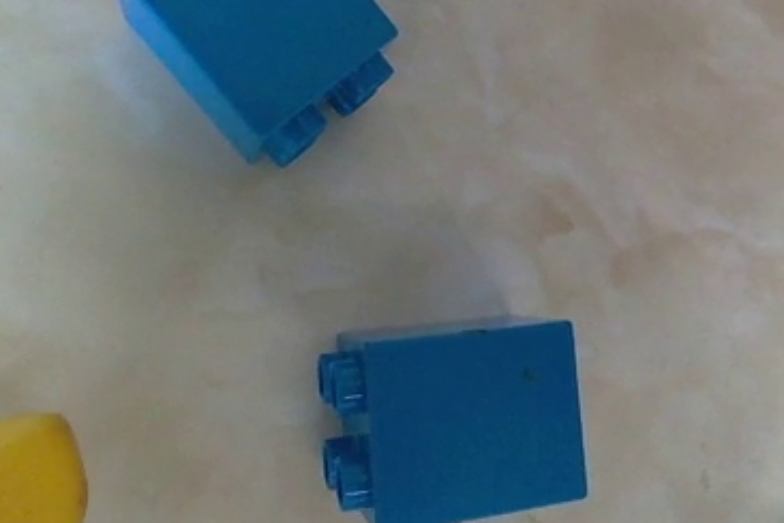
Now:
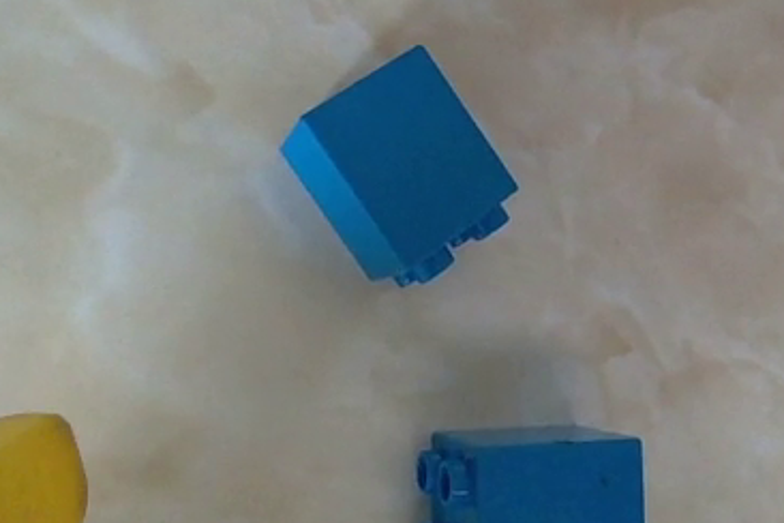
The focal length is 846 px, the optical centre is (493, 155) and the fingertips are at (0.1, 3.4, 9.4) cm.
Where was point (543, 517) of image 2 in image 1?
[451, 419]
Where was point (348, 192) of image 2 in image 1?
[178, 46]
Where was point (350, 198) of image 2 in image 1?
[182, 54]
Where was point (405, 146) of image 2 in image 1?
out of view
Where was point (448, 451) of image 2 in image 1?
[347, 352]
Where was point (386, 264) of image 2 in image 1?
[244, 136]
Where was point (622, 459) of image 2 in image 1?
[548, 347]
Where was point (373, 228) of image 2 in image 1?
[213, 88]
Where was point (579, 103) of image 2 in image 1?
out of view
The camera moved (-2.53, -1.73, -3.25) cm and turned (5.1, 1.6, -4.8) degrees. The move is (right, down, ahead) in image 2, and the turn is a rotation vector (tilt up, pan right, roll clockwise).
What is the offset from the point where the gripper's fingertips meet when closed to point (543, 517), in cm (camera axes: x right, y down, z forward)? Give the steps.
Match in image 1: (451, 419)
Lens distortion: small
Corrected for the turn = (451, 419) rotated by (-5.1, -1.6, 4.8) degrees = (400, 499)
Disparity in x = 400 - 543 = -143 px
Pixels from centre = 400 - 493 = -93 px
Depth = (focal length * move right - pixels from centre * move ahead) / disparity = (846 * (-2.53) - (-93) * (-3.25)) / (-143) = (-2140.38 - 302.25) / (-143) = -2442.63 / (-143) = 17.1 cm
Right of the camera = (x - centre x) * depth / focal length = (543 - 493) * 17.1 / 846 = 1.0 cm
Down from the camera = (y - centre y) * depth / focal length = (517 - 155) * 17.1 / 846 = 7.3 cm
From the fingertips = (right, down, depth) - fingertips = (1.0, 7.3, 17.1) - (0.1, 3.4, 9.4) = (0.9, 3.9, 7.7) cm
Between the fingers? no
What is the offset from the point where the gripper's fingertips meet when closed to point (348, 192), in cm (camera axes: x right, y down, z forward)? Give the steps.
Match in image 1: (178, 46)
Lens distortion: small
Corrected for the turn = (178, 46) rotated by (-5.1, -1.6, 4.8) degrees = (161, 94)
Disparity in x = 161 - 348 = -187 px
Pixels from centre = 161 - 493 = -332 px
Depth = (focal length * move right - pixels from centre * move ahead) / disparity = (846 * (-2.53) - (-332) * (-3.25)) / (-187) = (-2140.38 - 1079) / (-187) = -3219.38 / (-187) = 17.2 cm
Right of the camera = (x - centre x) * depth / focal length = (348 - 493) * 17.2 / 846 = -2.9 cm
Down from the camera = (y - centre y) * depth / focal length = (192 - 155) * 17.2 / 846 = 0.8 cm
From the fingertips = (right, down, depth) - fingertips = (-2.9, 0.8, 17.2) - (0.1, 3.4, 9.4) = (-3.0, -2.6, 7.8) cm
Between the fingers? no
